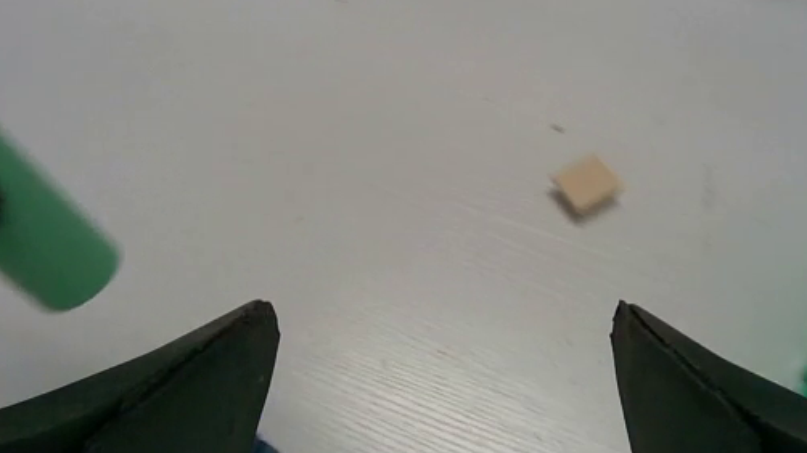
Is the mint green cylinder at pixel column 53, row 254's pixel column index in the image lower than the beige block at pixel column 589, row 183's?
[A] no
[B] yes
B

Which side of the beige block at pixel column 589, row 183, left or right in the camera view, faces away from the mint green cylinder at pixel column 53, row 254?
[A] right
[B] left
A

